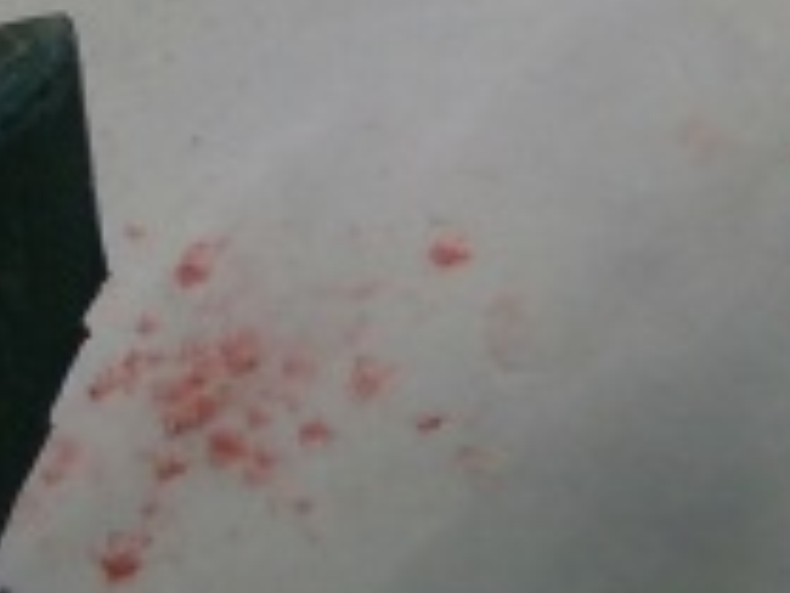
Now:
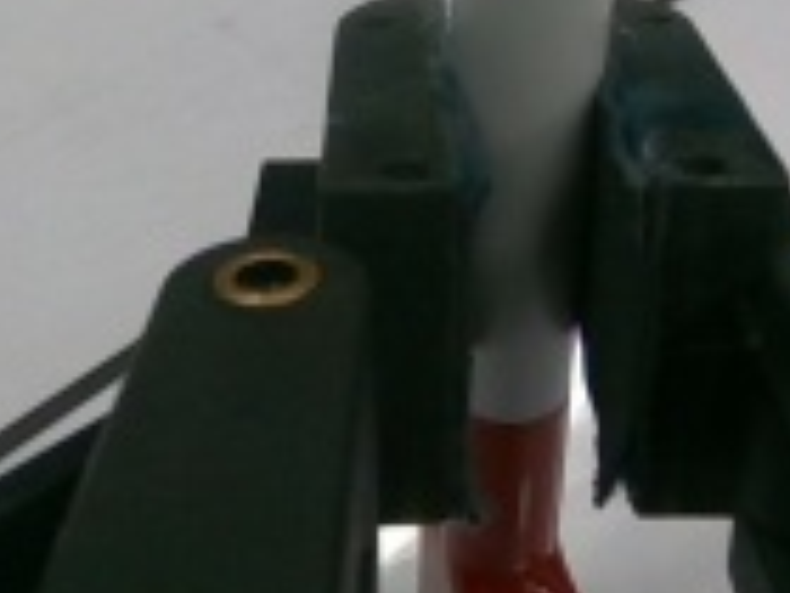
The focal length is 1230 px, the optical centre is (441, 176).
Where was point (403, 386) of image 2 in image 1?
on the gripper
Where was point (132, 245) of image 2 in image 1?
out of view
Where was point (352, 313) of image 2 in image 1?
on the gripper
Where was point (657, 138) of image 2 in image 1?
on the gripper
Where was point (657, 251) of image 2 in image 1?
on the gripper
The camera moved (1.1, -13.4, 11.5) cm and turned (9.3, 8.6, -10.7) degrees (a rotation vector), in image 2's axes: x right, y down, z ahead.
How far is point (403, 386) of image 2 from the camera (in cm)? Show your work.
In image 1: it moves with the camera, so can't triangulate
Depth ≈ 8.0 cm
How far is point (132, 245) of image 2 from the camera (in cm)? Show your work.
In image 1: out of view, so can't triangulate
Depth ≈ 16.8 cm
